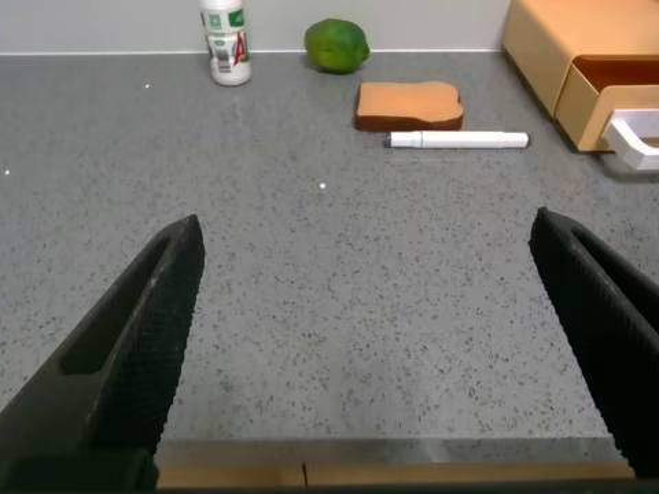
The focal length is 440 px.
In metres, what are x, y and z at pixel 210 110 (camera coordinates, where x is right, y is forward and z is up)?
(-0.138, 0.518, 0.160)

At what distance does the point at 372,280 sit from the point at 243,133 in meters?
0.244

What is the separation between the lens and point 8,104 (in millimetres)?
532

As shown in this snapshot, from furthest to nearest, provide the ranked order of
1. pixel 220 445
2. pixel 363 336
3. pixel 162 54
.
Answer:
1. pixel 162 54
2. pixel 363 336
3. pixel 220 445

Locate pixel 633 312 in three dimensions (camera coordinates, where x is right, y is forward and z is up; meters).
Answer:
(0.057, 0.082, -0.012)

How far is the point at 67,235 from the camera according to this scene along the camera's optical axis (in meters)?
0.374

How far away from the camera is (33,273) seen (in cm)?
34.4

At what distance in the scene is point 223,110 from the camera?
51.8 centimetres

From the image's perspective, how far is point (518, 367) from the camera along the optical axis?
0.938ft

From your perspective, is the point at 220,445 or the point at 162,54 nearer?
the point at 220,445

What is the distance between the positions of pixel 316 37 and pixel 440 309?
1.328ft

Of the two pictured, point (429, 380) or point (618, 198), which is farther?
point (618, 198)

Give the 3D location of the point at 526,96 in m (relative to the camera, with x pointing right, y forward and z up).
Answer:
(0.242, 0.540, 0.185)

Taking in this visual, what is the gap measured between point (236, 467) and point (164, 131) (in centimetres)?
36.4

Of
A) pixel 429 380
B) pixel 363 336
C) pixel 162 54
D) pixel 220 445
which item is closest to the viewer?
pixel 220 445

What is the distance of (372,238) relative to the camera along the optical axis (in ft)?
1.211

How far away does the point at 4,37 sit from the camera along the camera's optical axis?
614 mm

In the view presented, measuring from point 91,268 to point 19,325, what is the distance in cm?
6.2

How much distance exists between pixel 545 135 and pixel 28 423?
0.522m

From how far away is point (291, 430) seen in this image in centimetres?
25.8

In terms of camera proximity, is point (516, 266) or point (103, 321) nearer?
point (103, 321)

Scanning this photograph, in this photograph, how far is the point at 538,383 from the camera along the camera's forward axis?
0.277m

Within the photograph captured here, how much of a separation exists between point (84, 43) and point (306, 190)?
45.0 centimetres
